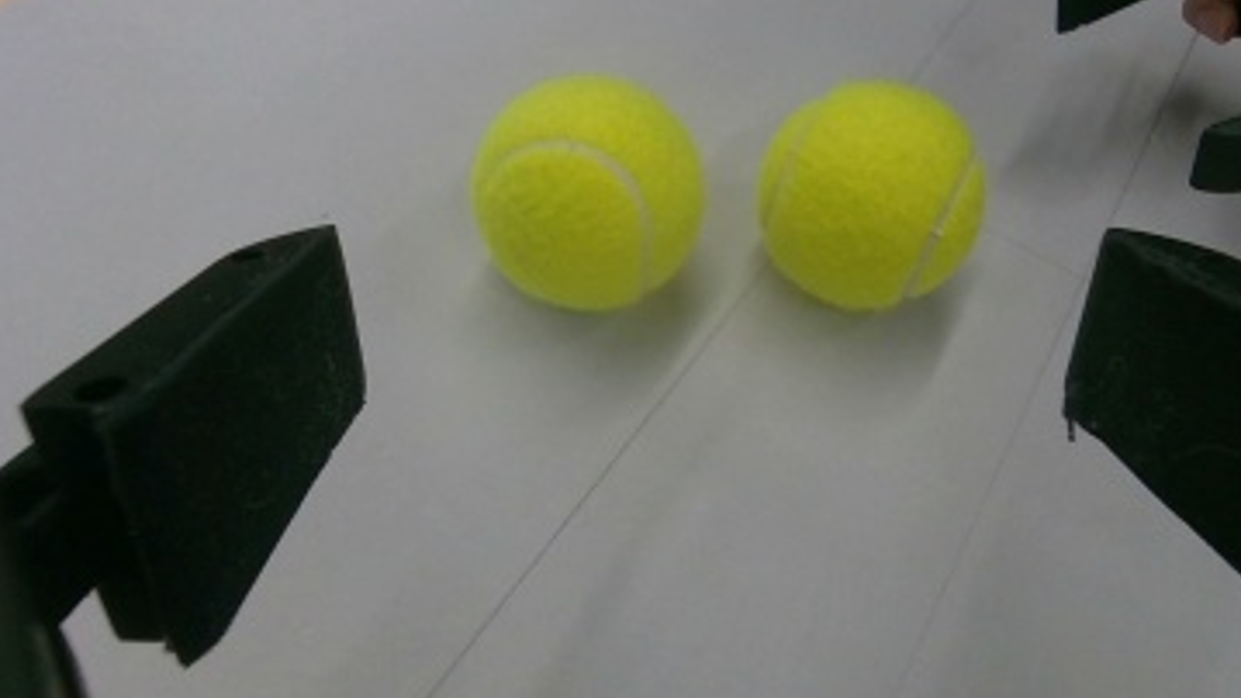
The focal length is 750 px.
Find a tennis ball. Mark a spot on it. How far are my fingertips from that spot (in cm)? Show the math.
Where the fingertips would meet: at (699, 289), depth ~ 10.8 cm
Tennis ball: at (589, 171), depth ~ 18.8 cm
Ahead = object depth - fingertip depth = 18.8 - 10.8 = 8.0 cm
Right of the fingertips ~ -2.4 cm
Down from the fingertips ~ -3.3 cm
Total distance = sqrt(ahead**2 + right**2 + down**2) = sqrt(8.0**2 + (-2.4)**2 + (-3.3)**2) = 9.0 cm
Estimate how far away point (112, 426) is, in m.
0.056
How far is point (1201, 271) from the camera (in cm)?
7.6
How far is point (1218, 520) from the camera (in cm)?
7.3
